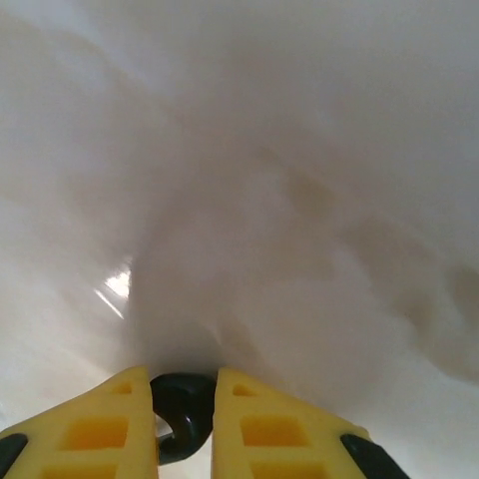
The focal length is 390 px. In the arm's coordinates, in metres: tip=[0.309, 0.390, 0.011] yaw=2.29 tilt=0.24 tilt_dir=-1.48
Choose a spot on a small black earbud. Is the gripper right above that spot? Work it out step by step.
Small black earbud: at (189, 414)
Spot straight below the gripper: (186, 392)
Offset right in the image ≈ 0.002 m
Offset up in the image ≈ -0.001 m
Image right, in the arm's axes = (cos(yaw), sin(yaw)) = (cos(2.29), sin(2.29)) = (-0.659, 0.752)
Image up, in the arm's axes = (-sin(yaw), cos(yaw)) = (-0.752, -0.659)
Move = offset right * image right + offset up * image up = 0.002 * (-0.659, 0.752) + (-0.001) * (-0.752, -0.659) = (-0.001, 0.002) m
Target = tip + move = (0.309, 0.390) + (-0.001, 0.002) = (0.308, 0.392) m
Length of the move = sqrt((-0.001)^2 + 0.002^2) = 0.002 m
Lined up (within 0.02 m)? 0.002 < 0.02, so yes
